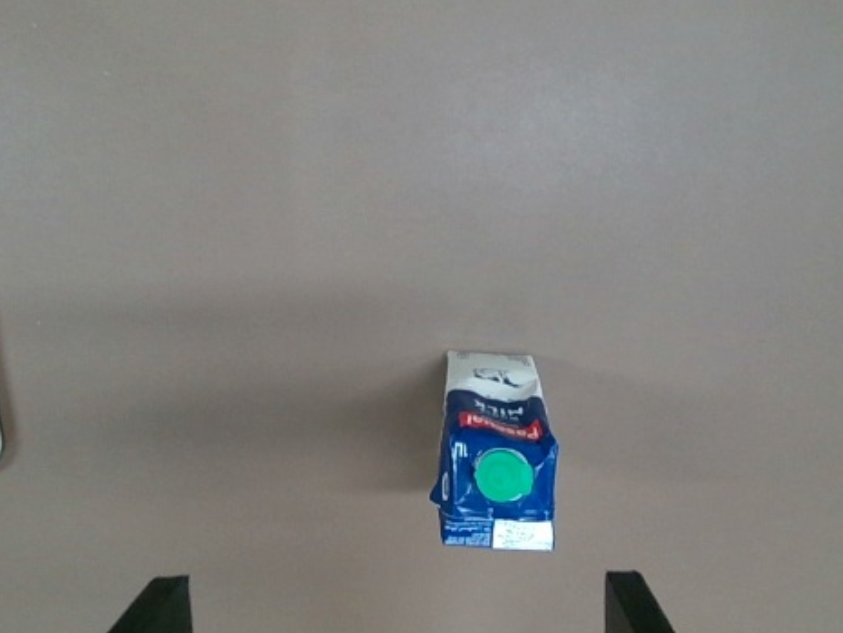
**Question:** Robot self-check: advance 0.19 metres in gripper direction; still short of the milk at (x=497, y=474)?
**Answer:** yes

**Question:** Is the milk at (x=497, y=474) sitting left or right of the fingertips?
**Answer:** right

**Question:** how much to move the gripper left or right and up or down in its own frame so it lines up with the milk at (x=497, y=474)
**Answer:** 0.045 metres right and 0.059 metres down

